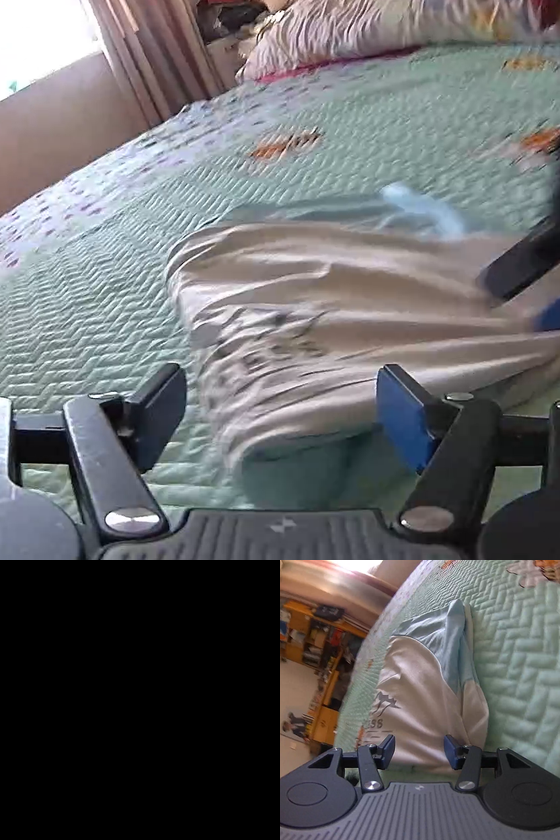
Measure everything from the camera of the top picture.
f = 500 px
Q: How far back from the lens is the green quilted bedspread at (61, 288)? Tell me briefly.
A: Looking through the camera, the green quilted bedspread at (61, 288) is about 22.6in away.
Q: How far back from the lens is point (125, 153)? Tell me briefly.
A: Looking through the camera, point (125, 153) is about 51.6in away.
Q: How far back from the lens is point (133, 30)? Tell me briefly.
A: Looking through the camera, point (133, 30) is about 79.6in away.
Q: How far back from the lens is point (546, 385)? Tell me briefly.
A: Looking through the camera, point (546, 385) is about 7.6in away.
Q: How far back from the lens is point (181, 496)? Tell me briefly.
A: Looking through the camera, point (181, 496) is about 9.0in away.
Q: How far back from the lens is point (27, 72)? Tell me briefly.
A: Looking through the camera, point (27, 72) is about 86.3in away.
